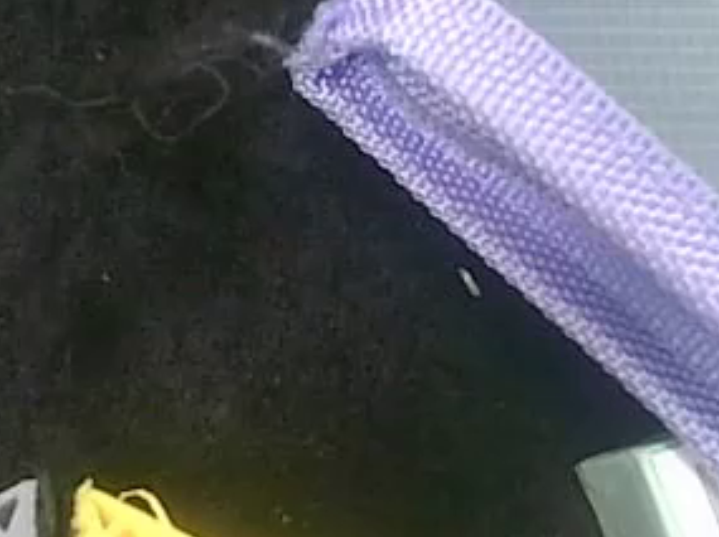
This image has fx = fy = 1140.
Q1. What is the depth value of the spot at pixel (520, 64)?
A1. 0.154 meters.

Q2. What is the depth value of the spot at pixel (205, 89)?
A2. 0.171 meters.

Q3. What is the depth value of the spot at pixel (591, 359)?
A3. 0.178 meters.

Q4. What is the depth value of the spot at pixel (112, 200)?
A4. 0.166 meters.

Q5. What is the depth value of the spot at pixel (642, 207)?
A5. 0.154 meters.

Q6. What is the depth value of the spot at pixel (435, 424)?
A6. 0.172 meters.

